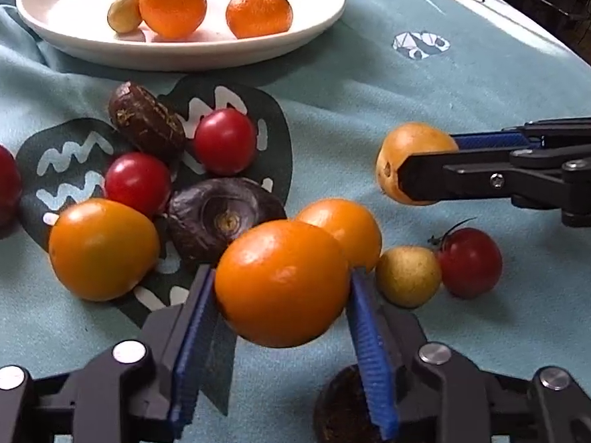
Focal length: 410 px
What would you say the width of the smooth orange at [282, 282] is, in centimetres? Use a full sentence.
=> A grasp on the smooth orange at [282, 282] requires a jaw opening of about 3.6 centimetres.
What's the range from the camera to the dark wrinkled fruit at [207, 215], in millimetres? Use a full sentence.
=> The camera sees the dark wrinkled fruit at [207, 215] at a depth of 156 millimetres.
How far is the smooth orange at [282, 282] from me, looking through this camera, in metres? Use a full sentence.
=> From the viewpoint of this photo, the smooth orange at [282, 282] is 0.099 metres away.
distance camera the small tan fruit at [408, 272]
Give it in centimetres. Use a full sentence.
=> In this image, the depth of the small tan fruit at [408, 272] is roughly 15.2 centimetres.
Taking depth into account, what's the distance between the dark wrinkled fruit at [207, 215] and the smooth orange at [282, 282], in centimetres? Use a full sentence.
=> The smooth orange at [282, 282] lies at a distance from the dark wrinkled fruit at [207, 215] of about 6.4 centimetres.
